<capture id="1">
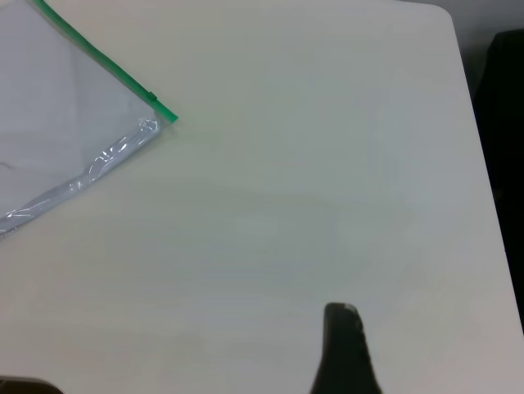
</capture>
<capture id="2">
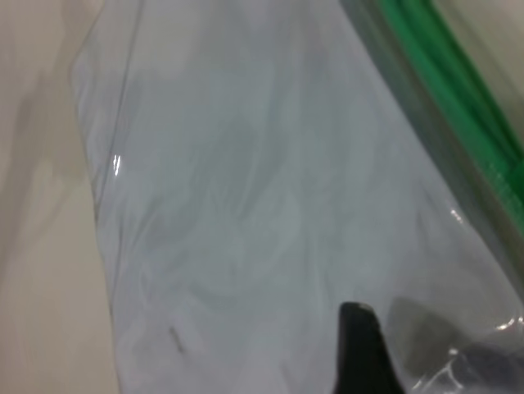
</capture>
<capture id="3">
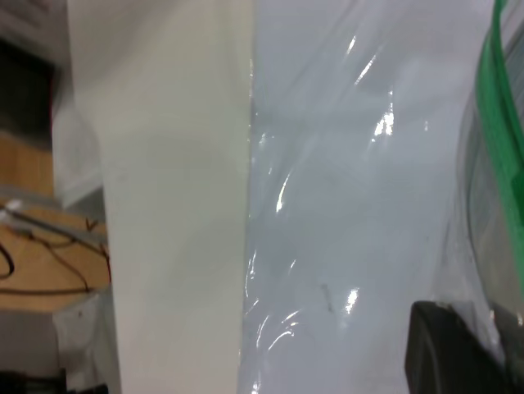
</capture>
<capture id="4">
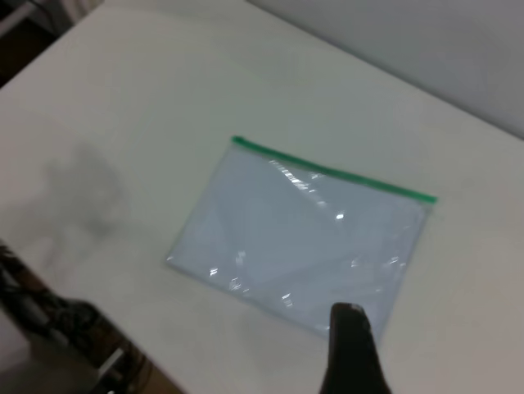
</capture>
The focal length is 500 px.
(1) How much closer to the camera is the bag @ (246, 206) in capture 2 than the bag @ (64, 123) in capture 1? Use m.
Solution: 0.360 m.
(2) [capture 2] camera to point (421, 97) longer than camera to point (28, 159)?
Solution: No.
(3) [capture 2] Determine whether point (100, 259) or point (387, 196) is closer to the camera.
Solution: Point (387, 196).
